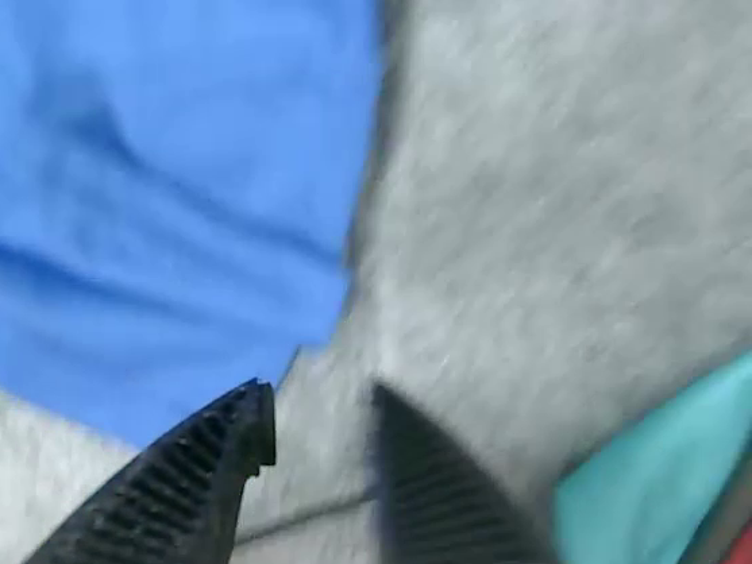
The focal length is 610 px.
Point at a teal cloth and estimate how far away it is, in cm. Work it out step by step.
Location: (631, 508)
Edges: (604, 448), (709, 508)
Apparent span = sqrt((709 - 604)**2 + (508 - 448)**2) = 121 px
True span ~ 3.7 cm
Depth = focal length * true span / apparent span = 610 * 3.7 / 121 = 18.7 cm
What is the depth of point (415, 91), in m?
0.168
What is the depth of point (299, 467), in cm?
20.2
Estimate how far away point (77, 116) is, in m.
0.173
